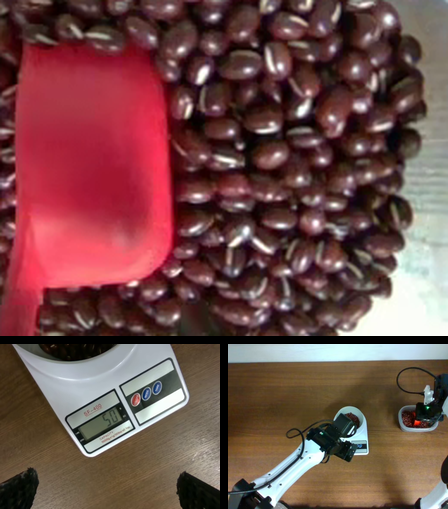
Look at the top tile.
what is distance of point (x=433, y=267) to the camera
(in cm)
19.7 cm
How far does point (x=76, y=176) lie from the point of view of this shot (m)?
0.100 m
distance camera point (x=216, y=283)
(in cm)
12.7 cm
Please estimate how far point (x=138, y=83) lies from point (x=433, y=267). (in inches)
5.1 in
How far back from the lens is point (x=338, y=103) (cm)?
11.5 cm
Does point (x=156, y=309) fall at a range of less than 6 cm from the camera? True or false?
false
